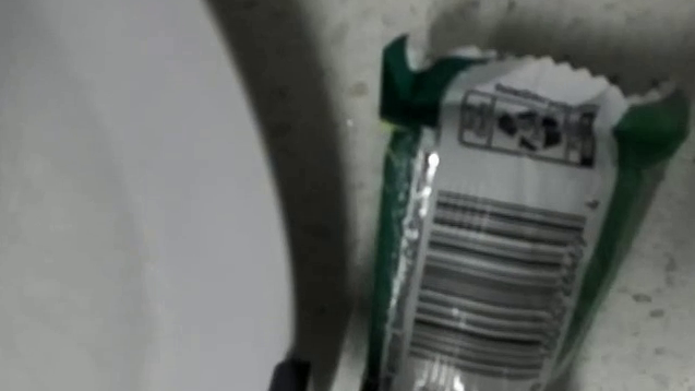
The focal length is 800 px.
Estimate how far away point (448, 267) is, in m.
0.136
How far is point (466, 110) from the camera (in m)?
0.130
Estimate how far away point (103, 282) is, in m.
0.166
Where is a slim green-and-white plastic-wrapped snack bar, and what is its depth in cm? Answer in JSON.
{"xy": [531, 151], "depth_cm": 12.8}
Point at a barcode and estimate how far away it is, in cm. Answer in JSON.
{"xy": [502, 255], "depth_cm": 13.4}
